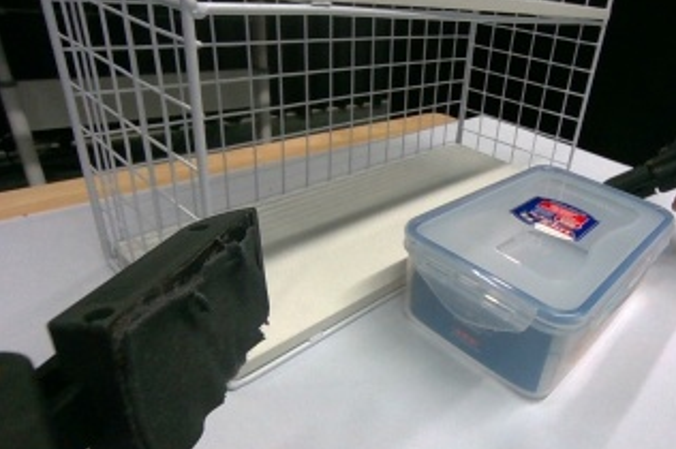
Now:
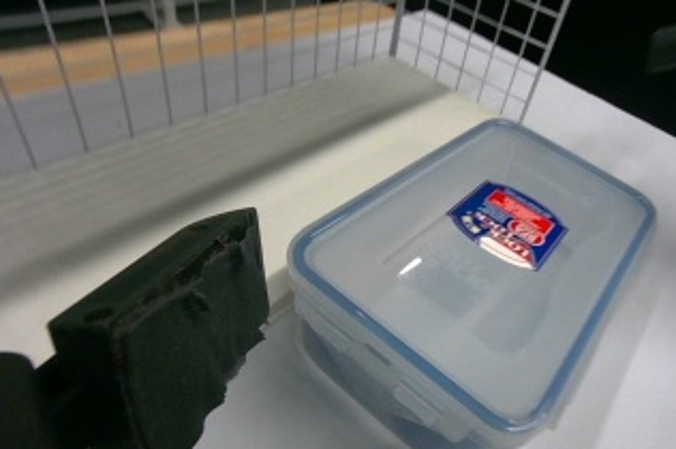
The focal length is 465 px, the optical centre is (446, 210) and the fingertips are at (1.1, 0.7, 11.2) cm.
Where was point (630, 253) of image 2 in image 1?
[651, 237]
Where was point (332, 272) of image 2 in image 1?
[436, 237]
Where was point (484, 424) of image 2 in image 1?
[544, 313]
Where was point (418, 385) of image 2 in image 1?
[497, 294]
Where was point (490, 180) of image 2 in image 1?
[539, 195]
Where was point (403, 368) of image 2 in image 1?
[486, 285]
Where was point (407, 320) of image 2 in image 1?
[487, 261]
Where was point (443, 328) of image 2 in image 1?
[512, 266]
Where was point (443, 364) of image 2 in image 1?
[514, 283]
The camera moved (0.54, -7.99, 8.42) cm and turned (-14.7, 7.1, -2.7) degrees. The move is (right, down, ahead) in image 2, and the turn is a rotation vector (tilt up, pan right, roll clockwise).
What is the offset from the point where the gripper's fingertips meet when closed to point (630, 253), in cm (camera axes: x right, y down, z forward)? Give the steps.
In image 1: (651, 237)
Lens distortion: small
Without the rotation = (651, 237) rotated by (14.7, -7.1, 2.7) degrees = (589, 126)
Parallax in y = 126 - 253 = -127 px
Pixels from centre = 126 - 210 = -84 px
Depth = (focal length * move down - pixels from centre * move ahead) / parallax = (465 * (-7.99) - (-84) * 8.42) / (-127) = (-3715.35 - (-707.28)) / (-127) = -3008.07 / (-127) = 23.7 cm
Right of the camera = (x - centre x) * depth / focal length = (630 - 446) * 23.7 / 465 = 9.4 cm
Down from the camera = (y - centre y) * depth / focal length = (253 - 210) * 23.7 / 465 = 2.2 cm
From the fingertips = (right, down, depth) - fingertips = (9.4, 2.2, 23.7) - (1.1, 0.7, 11.2) = (8.3, 1.5, 12.5) cm
Would the fingertips close on that exact spot? no
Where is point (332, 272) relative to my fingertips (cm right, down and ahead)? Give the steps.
In image 1: (436, 237)
Lens distortion: small
Without the rotation = (436, 237) rotated by (14.7, -7.1, 2.7) degrees = (378, 114)
Parallax in y = 114 - 272 = -158 px
Pixels from centre = 114 - 210 = -96 px
Depth = (focal length * move down - pixels from centre * move ahead) / parallax = (465 * (-7.99) - (-96) * 8.42) / (-158) = (-3715.35 - (-808.32)) / (-158) = -2907.03 / (-158) = 18.4 cm
Right of the camera = (x - centre x) * depth / focal length = (332 - 446) * 18.4 / 465 = -4.5 cm
Down from the camera = (y - centre y) * depth / focal length = (272 - 210) * 18.4 / 465 = 2.5 cm
From the fingertips = (right, down, depth) - fingertips = (-4.5, 2.5, 18.4) - (1.1, 0.7, 11.2) = (-5.6, 1.8, 7.2) cm
Would the fingertips close on that exact spot? no
